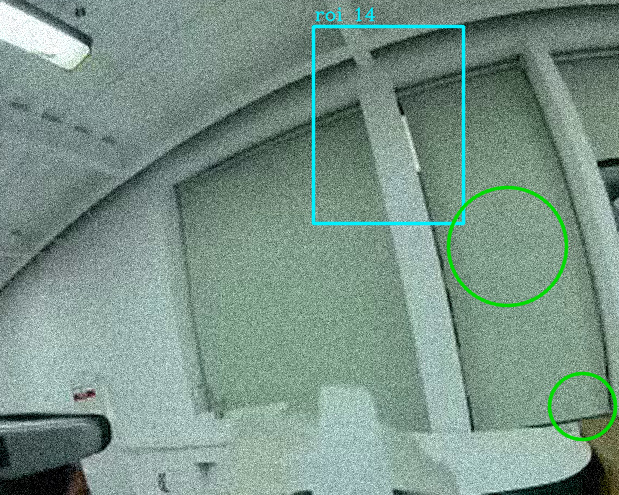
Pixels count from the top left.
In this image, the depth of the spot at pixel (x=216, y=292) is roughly 213 cm.
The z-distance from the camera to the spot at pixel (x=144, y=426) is 207 cm.
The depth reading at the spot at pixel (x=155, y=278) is 220 cm.
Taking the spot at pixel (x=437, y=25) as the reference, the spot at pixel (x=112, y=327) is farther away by 81 cm.
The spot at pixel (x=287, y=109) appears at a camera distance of 196 cm.
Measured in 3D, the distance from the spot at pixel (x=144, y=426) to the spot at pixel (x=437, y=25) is 310 cm.
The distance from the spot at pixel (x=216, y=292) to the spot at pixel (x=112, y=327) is 99 cm.
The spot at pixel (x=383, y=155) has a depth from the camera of 170 cm.
